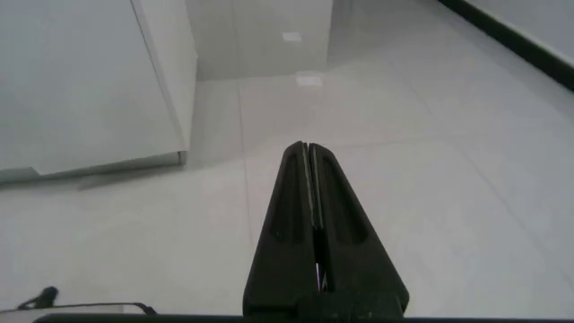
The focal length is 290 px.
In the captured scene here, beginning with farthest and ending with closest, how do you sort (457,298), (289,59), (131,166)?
(289,59), (131,166), (457,298)

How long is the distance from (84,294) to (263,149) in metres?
0.629

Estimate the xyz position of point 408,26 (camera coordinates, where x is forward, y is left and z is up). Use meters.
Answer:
(1.638, -0.692, 0.761)

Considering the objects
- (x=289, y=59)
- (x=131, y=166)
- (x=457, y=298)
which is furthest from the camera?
(x=289, y=59)

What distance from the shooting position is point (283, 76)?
1308 mm

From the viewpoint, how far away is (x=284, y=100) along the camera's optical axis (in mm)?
1196

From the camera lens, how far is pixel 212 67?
1300mm

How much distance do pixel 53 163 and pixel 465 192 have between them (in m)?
1.233

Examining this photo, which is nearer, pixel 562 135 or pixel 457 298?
pixel 457 298

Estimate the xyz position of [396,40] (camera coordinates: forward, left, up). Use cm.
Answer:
(153.1, -58.5, 63.5)

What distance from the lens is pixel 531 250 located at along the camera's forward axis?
77.4cm

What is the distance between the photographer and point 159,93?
2.384 feet

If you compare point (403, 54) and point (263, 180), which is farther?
point (403, 54)

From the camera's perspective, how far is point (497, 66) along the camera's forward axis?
4.453 ft

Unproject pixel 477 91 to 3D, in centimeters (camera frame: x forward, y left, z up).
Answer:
(123.1, -81.4, 29.5)

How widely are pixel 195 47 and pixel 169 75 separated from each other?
0.544 meters

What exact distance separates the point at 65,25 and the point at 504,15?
185.3cm

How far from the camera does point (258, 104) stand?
117.8cm

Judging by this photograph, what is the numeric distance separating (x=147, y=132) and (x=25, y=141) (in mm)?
307

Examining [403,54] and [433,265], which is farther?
[403,54]

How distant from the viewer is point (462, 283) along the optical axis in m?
0.718

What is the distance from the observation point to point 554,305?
26.95 inches

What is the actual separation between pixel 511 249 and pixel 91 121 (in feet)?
3.809
